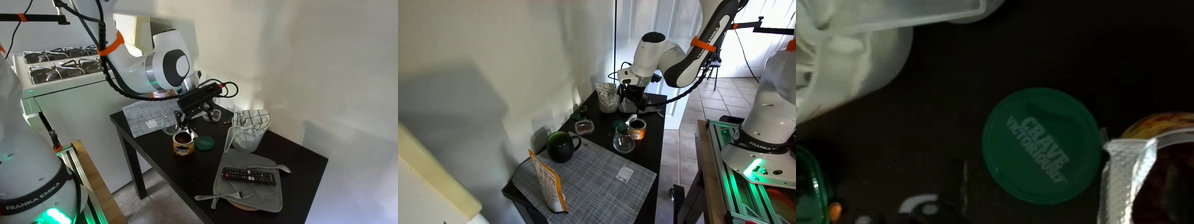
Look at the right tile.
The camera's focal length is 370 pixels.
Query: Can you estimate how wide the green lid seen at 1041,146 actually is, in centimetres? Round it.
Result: About 9 centimetres
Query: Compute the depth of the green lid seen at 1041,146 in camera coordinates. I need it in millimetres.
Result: About 272 millimetres
